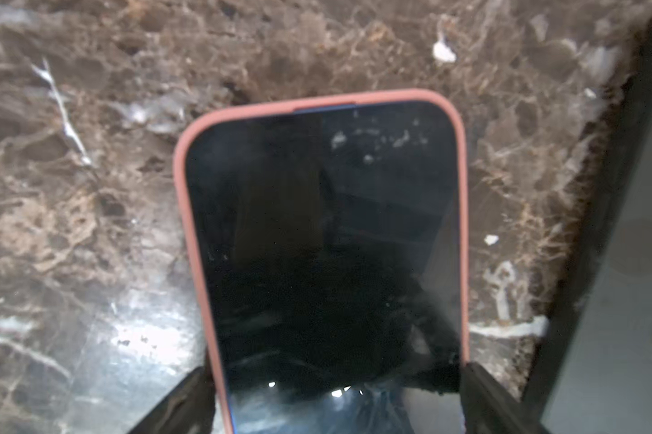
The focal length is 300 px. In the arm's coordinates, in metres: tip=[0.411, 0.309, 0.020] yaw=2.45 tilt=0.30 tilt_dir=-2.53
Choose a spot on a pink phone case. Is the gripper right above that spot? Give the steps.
Pink phone case: at (397, 96)
Spot straight below the gripper: (334, 382)
Error right in the picture ≈ 0.016 m
Error up in the picture ≈ 0.079 m
Picture right, in the arm's axes = (cos(yaw), sin(yaw)) = (cos(2.45), sin(2.45)) = (-0.770, 0.638)
Picture up, in the arm's axes = (-sin(yaw), cos(yaw)) = (-0.638, -0.770)
Move = error right × picture right + error up × picture up = 0.016 × (-0.770, 0.638) + 0.079 × (-0.638, -0.770) = (-0.063, -0.051) m
New position = tip + move = (0.411, 0.309) + (-0.063, -0.051) = (0.348, 0.258) m
Length of the move = √((-0.063)² + (-0.051)²) = 0.081 m
Lined up (within 0.02 m)? 0.081 ≥ 0.02, so no
